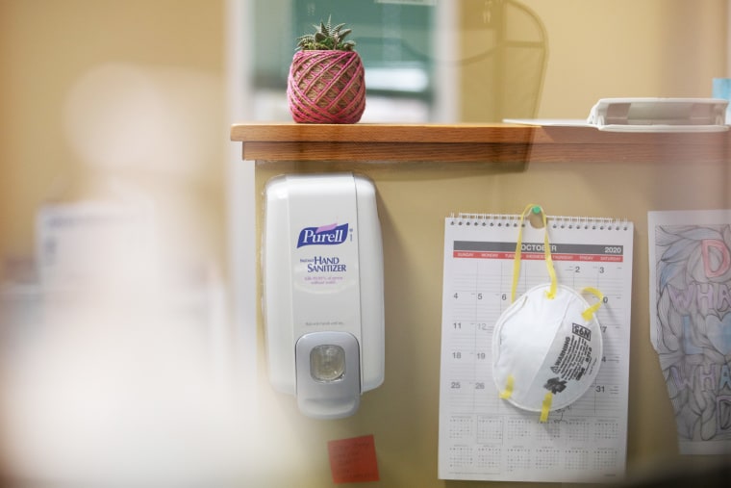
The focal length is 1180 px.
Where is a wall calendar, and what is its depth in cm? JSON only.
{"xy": [471, 350], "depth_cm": 132.2}
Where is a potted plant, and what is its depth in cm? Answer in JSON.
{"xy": [326, 78], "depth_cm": 124.8}
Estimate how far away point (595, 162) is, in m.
1.321
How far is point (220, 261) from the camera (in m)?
1.279
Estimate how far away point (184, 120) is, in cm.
126.5
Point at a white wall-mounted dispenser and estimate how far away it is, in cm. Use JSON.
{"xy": [324, 291], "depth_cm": 124.8}
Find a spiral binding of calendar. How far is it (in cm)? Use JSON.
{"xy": [549, 219], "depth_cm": 132.2}
